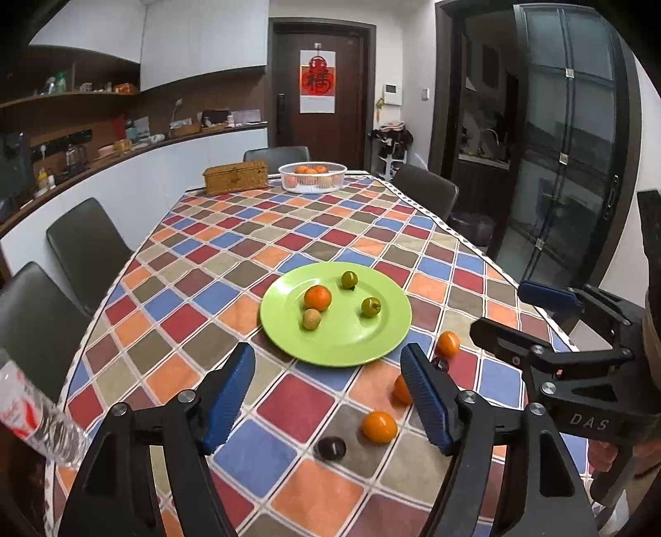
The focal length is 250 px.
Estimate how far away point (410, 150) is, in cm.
201.6
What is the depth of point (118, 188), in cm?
99.3
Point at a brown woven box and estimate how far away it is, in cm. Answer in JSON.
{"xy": [242, 176], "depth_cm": 89.6}
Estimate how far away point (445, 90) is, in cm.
139.5
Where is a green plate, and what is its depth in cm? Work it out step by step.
Pixel: (347, 338)
Opposite edges: (260, 314), (411, 314)
Apparent size = 411 - 260 = 151 px
Actual size: about 21.9 cm
Distance = focal length * actual size / apparent size = 250 * 21.9 / 151 = 36.3 cm
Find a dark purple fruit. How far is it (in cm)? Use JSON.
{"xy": [331, 448], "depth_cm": 20.4}
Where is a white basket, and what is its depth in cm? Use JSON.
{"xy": [301, 183], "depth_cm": 85.4}
